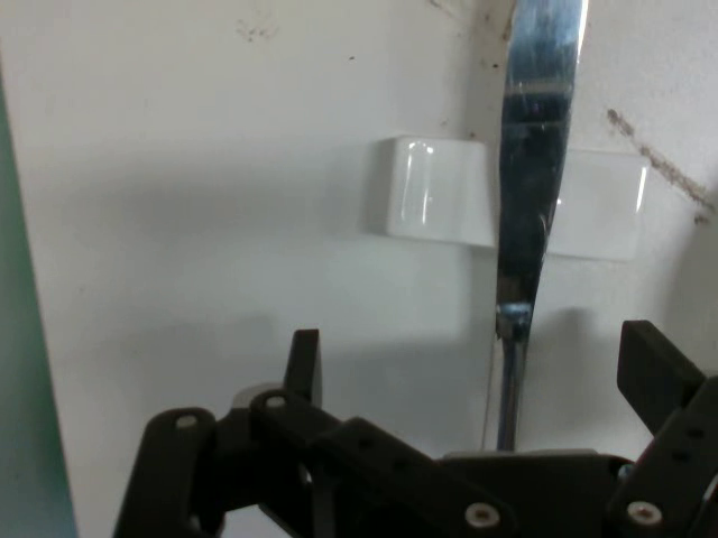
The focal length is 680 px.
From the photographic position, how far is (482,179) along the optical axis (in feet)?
0.654

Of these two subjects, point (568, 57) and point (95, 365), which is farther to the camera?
point (95, 365)

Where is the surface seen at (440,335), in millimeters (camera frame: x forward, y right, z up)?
(220, 26, -22)

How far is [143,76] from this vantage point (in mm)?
220

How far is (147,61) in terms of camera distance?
219 mm

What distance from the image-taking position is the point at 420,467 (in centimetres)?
10.6

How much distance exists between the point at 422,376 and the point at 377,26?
4.41 inches

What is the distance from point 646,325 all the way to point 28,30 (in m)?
0.209

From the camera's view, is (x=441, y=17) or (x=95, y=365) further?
(x=95, y=365)

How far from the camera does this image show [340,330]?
223mm

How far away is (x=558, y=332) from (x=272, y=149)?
108 mm

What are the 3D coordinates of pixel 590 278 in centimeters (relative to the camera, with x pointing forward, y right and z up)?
(21.2, 7.2, -0.3)

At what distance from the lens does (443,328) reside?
0.720 feet

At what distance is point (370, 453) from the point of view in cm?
11.1

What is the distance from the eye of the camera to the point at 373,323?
22.2 cm

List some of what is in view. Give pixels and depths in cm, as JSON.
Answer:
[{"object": "table knife", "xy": [533, 168], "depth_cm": 19.7}]

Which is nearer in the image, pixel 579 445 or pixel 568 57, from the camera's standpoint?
pixel 568 57
